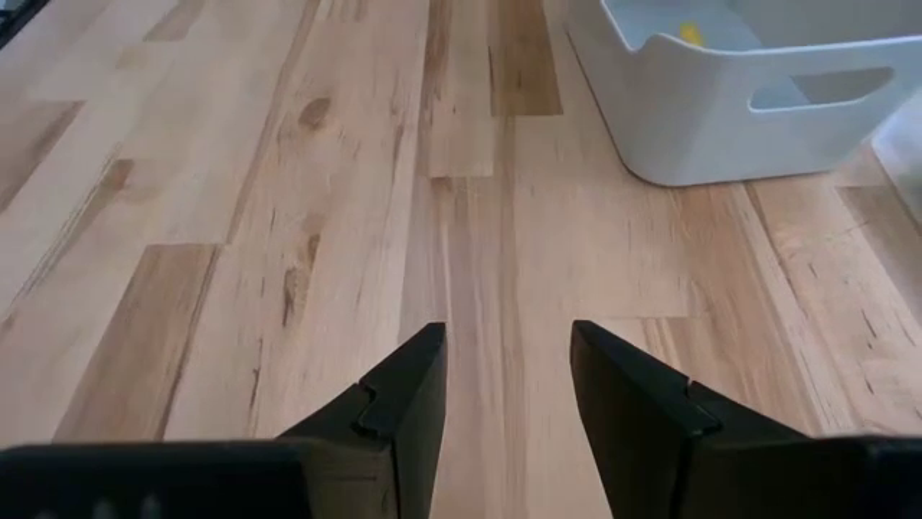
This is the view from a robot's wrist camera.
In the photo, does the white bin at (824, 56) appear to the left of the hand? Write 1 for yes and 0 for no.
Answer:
0
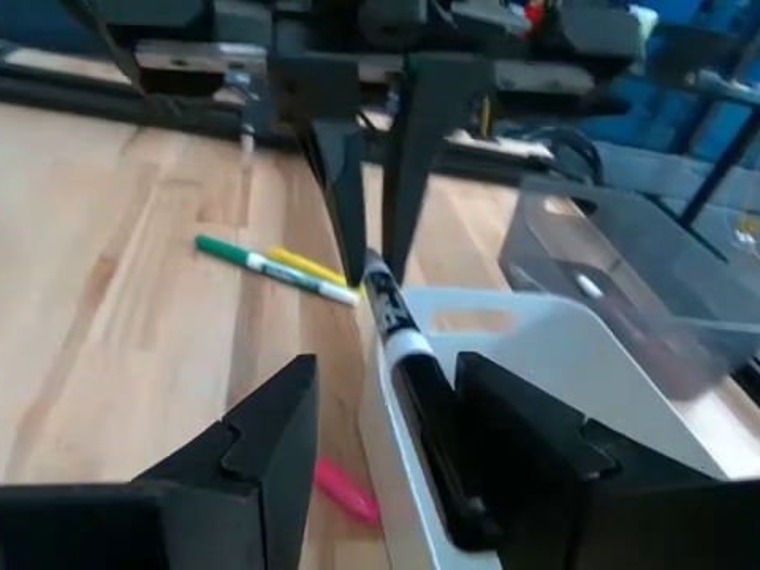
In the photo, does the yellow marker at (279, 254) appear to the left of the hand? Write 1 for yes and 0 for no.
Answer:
1
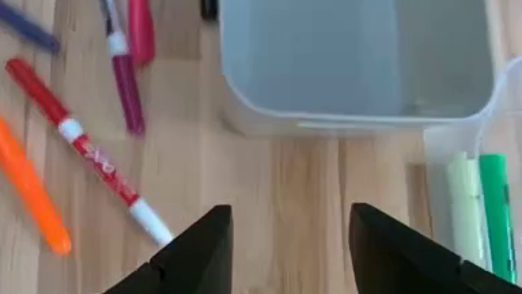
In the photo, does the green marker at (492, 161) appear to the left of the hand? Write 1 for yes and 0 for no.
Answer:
0
